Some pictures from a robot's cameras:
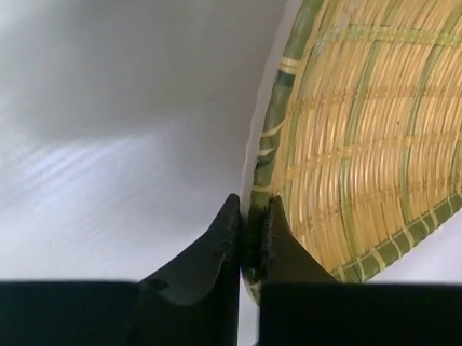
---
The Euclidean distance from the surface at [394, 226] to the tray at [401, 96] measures 6.7 centimeters.
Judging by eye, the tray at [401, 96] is 18.8 centimeters from the camera.
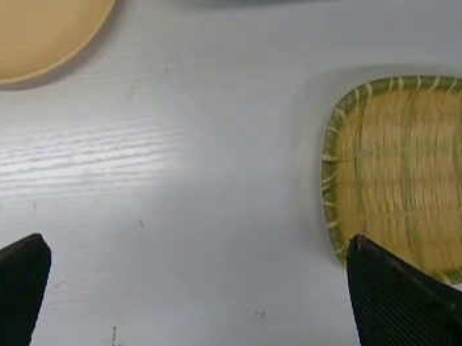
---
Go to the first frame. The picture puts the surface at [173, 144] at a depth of 17.2 centimeters.
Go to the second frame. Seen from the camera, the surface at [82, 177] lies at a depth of 40.1 centimeters.
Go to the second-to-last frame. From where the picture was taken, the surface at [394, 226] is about 21.1 centimeters away.
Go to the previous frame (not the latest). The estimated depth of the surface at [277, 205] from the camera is 13.1 centimeters.
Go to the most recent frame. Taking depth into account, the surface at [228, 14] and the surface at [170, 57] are 5.9 centimeters apart.
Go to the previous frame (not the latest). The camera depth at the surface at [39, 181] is 15.7 centimeters.
